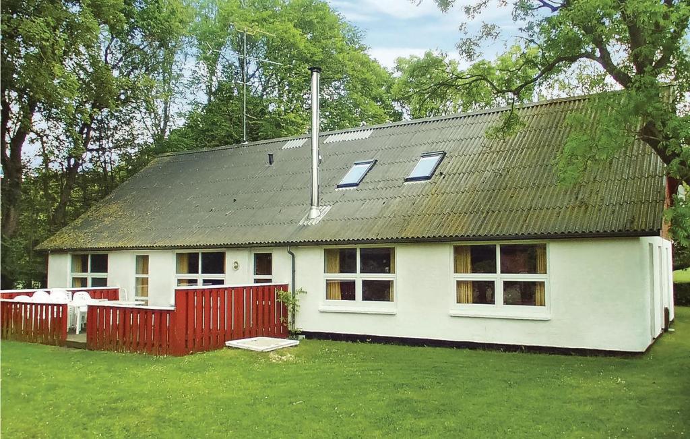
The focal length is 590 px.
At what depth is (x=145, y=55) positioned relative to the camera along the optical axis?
96.3ft

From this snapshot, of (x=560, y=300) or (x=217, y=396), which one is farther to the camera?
(x=560, y=300)

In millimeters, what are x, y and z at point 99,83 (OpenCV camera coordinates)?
(-10187, -5617, 24547)

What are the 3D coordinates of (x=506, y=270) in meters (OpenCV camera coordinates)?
(3.36, 1.05, 12.31)

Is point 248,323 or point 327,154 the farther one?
point 327,154

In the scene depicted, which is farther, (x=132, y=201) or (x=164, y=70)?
(x=164, y=70)

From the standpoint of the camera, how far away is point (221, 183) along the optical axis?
65.5 ft

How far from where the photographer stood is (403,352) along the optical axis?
12055 mm

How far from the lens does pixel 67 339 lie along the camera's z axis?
1341 centimetres

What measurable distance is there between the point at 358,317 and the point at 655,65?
7.97 m

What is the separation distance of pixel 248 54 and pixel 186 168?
46.0 feet

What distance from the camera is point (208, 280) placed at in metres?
16.5

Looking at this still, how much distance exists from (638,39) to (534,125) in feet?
17.4

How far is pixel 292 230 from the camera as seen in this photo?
15.2m

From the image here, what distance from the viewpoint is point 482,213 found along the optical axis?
1291 cm

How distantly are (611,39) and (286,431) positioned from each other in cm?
861

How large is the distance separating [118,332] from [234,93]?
23.5 meters

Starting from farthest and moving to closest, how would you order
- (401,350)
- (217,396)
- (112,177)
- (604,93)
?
(112,177) > (401,350) > (604,93) > (217,396)

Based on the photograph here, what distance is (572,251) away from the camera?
11.6 m

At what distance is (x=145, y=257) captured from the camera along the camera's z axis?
17.9m

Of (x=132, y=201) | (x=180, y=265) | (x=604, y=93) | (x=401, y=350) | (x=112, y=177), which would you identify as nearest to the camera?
(x=604, y=93)

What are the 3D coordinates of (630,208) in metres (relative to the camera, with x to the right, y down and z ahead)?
(5.44, -0.22, 11.28)

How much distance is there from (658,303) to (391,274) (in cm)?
610
